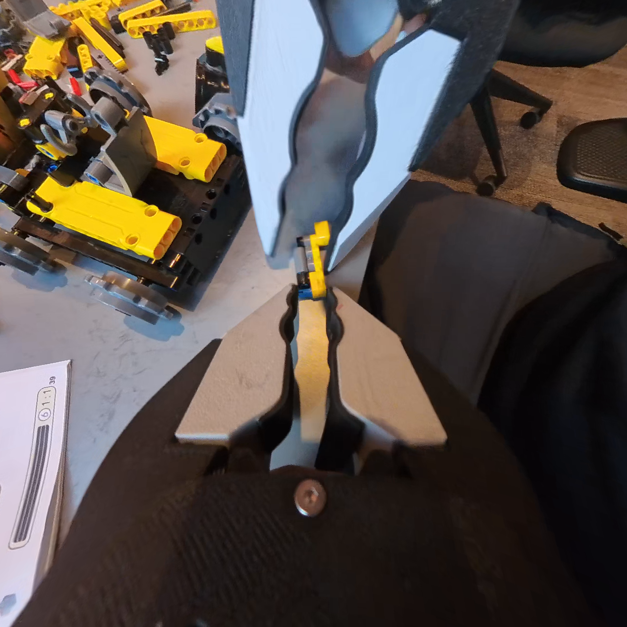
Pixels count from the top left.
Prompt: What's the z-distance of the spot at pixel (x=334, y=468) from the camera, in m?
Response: 0.132 meters

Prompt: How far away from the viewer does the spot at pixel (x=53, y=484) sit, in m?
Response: 0.127 meters

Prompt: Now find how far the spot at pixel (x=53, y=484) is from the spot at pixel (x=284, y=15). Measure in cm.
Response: 21.8 centimeters

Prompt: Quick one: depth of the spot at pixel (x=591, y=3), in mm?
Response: 540 millimeters

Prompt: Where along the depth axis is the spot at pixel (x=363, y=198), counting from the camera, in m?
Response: 0.121 meters

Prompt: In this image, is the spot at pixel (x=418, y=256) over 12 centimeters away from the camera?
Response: yep

